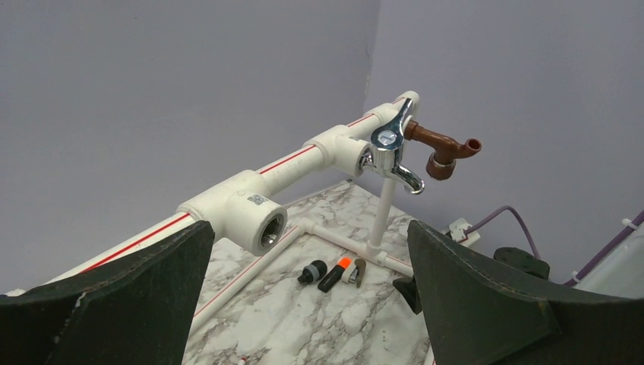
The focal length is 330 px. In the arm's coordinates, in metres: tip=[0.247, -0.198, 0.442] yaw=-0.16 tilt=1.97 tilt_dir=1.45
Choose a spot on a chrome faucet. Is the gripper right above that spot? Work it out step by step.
Chrome faucet: at (381, 159)
Spot straight below the gripper: below the image
Gap right in the image ≈ 0.064 m
Gap up in the image ≈ 0.152 m
Image right, in the arm's axes = (cos(yaw), sin(yaw)) = (cos(-0.16), sin(-0.16)) = (0.987, -0.159)
Image up, in the arm's axes = (-sin(yaw), cos(yaw)) = (0.159, 0.987)
Move = gap right · image right + gap up · image up = 0.064 · (0.987, -0.159) + 0.152 · (0.159, 0.987) = (0.087, 0.140) m
New position = tip + move = (0.247, -0.198) + (0.087, 0.140) = (0.334, -0.058) m
Length of the move = √(0.087² + 0.140²) = 0.165 m
Lined up (within 0.02 m)? 0.165 ≥ 0.02, so no
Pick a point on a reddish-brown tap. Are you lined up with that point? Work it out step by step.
Reddish-brown tap: at (450, 151)
Spot straight below the gripper: below the image
Gap right in the image ≈ 0.184 m
Gap up in the image ≈ 0.280 m
Image right, in the arm's axes = (cos(yaw), sin(yaw)) = (cos(-0.16), sin(-0.16)) = (0.987, -0.159)
Image up, in the arm's axes = (-sin(yaw), cos(yaw)) = (0.159, 0.987)
Move = gap right · image right + gap up · image up = 0.184 · (0.987, -0.159) + 0.280 · (0.159, 0.987) = (0.226, 0.247) m
New position = tip + move = (0.247, -0.198) + (0.226, 0.247) = (0.473, 0.049) m
Length of the move = √(0.226² + 0.247²) = 0.335 m
Lined up (within 0.02 m)? 0.335 ≥ 0.02, so no
